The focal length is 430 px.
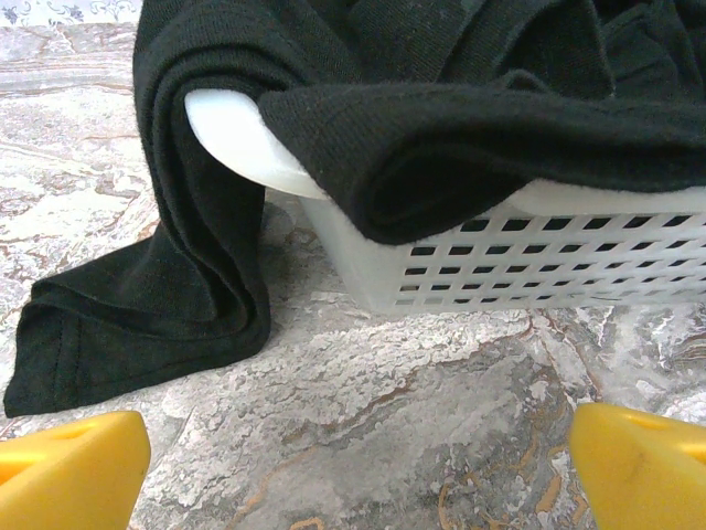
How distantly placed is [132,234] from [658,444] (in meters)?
0.21

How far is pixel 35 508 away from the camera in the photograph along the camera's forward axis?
6.3 centimetres

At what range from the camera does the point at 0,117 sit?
0.26 m

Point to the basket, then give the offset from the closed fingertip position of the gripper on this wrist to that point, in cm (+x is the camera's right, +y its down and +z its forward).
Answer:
(519, 266), offset (5.2, -3.5, 4.5)

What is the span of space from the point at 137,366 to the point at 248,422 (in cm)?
4.8

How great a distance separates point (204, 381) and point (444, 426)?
0.09m

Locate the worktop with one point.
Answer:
(397, 399)

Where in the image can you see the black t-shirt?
(200,277)

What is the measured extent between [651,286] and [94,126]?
0.30 metres

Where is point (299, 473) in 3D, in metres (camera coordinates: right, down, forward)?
(-0.018, 0.067, 0.139)

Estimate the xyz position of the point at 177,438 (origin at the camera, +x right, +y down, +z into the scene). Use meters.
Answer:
(-0.060, 0.059, 0.145)

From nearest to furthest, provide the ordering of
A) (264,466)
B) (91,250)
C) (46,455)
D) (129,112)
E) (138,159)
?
(46,455)
(264,466)
(91,250)
(138,159)
(129,112)

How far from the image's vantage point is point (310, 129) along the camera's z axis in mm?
73

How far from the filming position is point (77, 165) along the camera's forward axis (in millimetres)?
236

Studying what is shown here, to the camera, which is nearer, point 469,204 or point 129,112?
point 469,204

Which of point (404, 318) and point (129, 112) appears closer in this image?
point (404, 318)

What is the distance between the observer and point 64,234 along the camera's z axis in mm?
203

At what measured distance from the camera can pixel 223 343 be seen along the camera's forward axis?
0.536 ft

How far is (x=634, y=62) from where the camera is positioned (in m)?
0.22

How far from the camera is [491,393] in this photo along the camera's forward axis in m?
0.16
